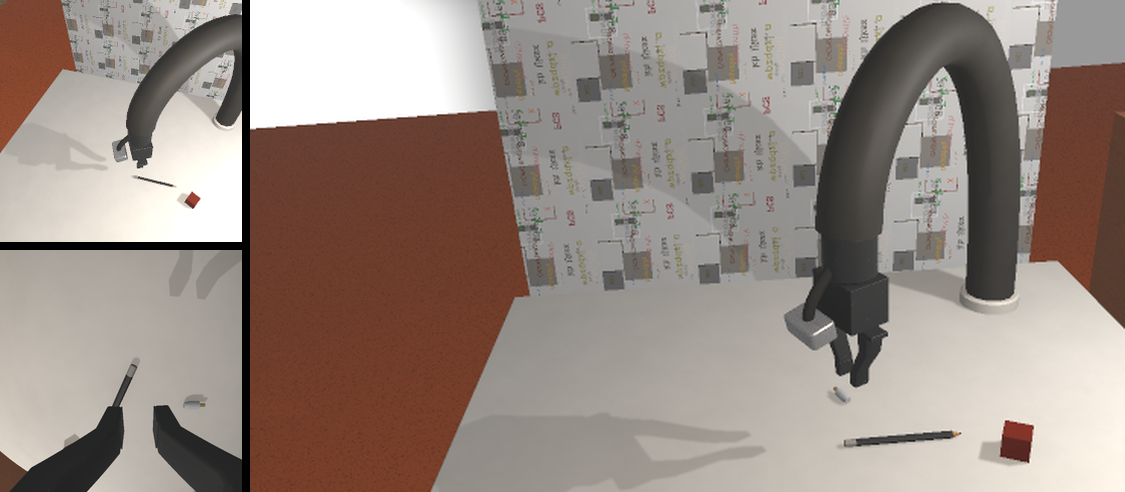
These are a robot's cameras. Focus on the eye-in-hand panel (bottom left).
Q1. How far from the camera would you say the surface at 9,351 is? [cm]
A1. That's 19.2 centimeters.

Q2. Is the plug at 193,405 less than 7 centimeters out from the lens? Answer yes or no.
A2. no

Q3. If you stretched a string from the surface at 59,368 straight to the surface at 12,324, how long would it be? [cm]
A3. My estimate is 11.8 centimeters.

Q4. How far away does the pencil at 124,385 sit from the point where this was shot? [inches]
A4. Its depth is about 6.9 inches.

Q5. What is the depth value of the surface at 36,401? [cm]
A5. 21.1 centimeters, roughly.

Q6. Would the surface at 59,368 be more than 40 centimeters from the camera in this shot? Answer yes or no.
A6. no

